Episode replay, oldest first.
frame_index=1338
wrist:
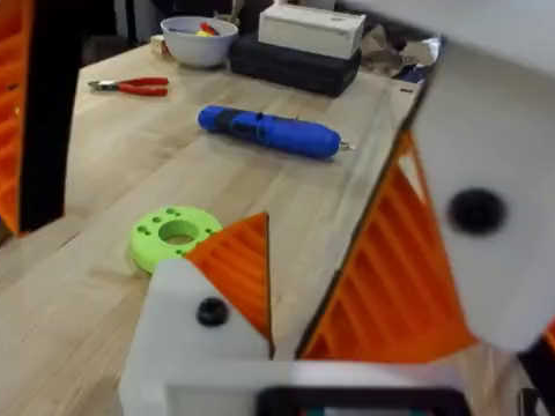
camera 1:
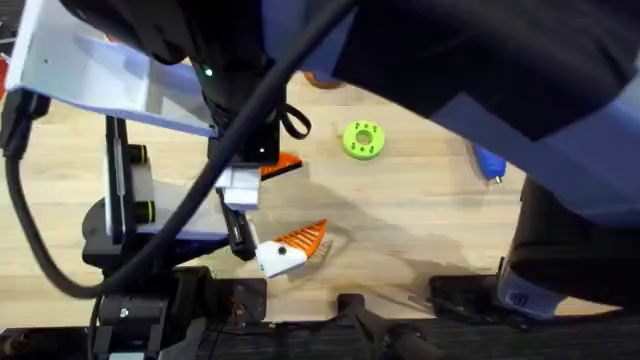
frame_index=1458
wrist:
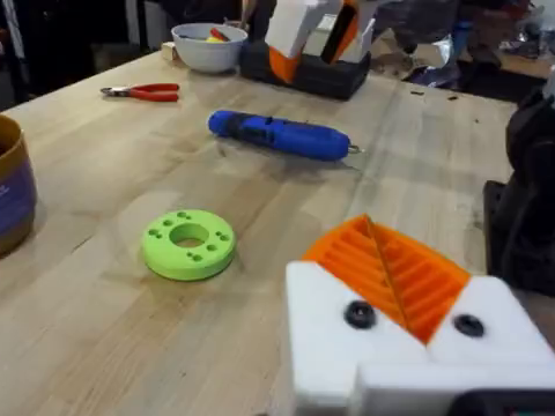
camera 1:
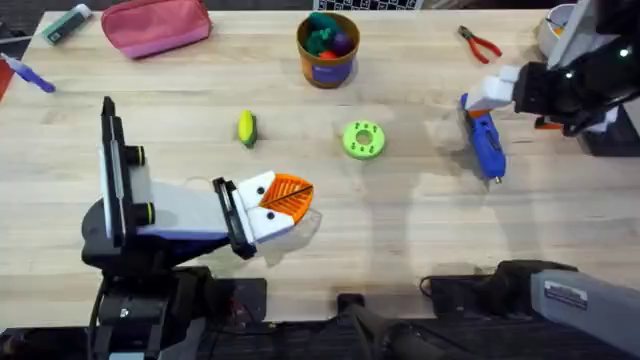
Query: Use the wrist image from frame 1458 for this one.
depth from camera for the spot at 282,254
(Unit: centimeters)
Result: Roughly 42.8 cm.
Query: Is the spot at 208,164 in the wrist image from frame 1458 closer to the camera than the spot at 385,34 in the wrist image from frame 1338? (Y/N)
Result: Y.
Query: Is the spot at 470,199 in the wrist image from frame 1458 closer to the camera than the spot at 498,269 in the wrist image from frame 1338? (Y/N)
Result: N.
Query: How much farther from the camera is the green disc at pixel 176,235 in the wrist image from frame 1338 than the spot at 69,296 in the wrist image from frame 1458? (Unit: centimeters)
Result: 6.5 cm.
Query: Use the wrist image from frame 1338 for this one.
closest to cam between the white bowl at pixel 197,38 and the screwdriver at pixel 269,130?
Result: The screwdriver.
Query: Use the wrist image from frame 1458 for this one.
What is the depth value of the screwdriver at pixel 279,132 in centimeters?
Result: Roughly 58.4 cm.
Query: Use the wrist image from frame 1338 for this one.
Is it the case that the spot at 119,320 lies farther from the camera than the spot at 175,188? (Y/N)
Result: N.
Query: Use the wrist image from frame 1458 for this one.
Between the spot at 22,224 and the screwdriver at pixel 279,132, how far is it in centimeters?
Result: Roughly 33.3 cm.
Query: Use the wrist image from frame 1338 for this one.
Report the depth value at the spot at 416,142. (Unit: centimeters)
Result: Roughly 10.0 cm.
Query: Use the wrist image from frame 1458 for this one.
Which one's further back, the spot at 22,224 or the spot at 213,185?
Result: The spot at 213,185.
